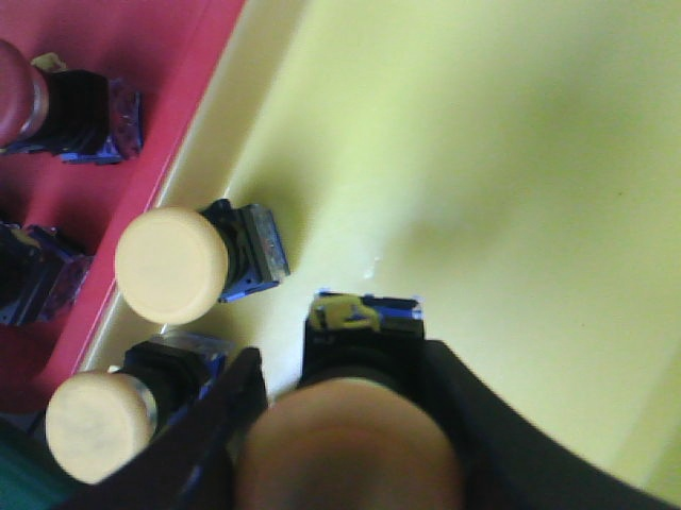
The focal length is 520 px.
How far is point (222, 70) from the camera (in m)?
0.215
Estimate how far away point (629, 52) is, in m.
0.208
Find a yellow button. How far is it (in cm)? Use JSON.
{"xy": [171, 254], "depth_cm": 16.4}
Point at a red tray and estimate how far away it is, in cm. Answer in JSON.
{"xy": [162, 45], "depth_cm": 24.3}
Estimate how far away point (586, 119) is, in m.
0.211
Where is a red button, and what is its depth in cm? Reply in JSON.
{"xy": [17, 95], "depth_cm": 18.1}
